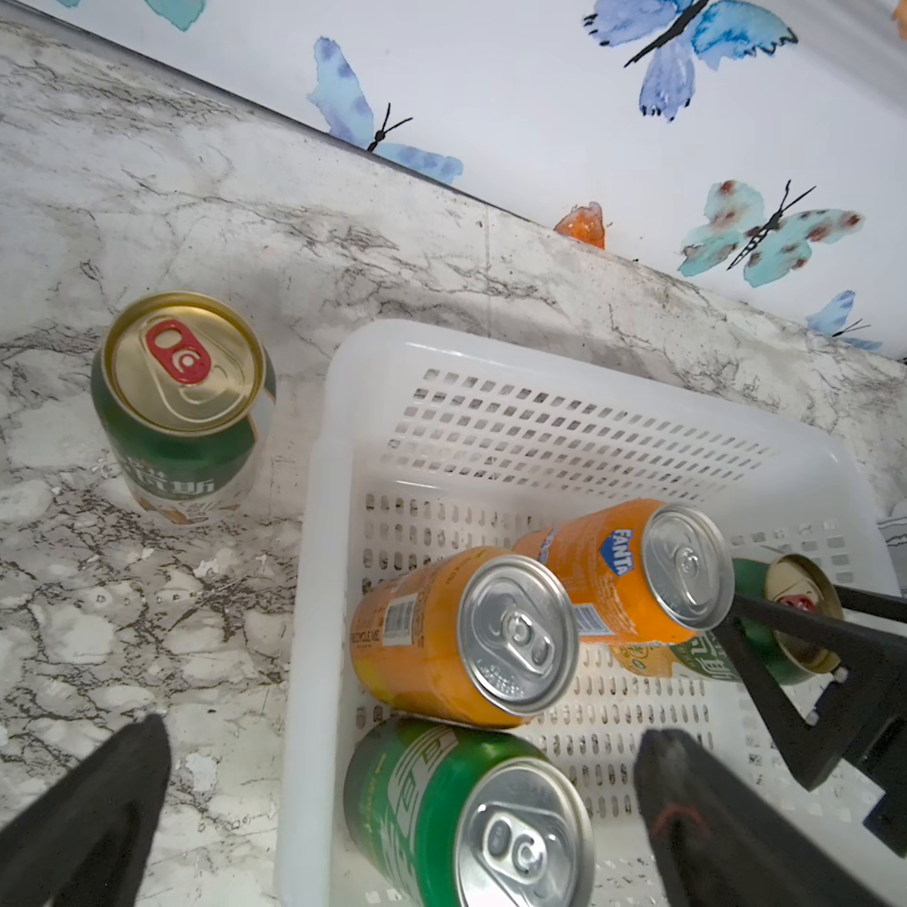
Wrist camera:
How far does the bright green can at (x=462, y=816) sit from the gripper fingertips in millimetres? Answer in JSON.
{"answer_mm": 91}

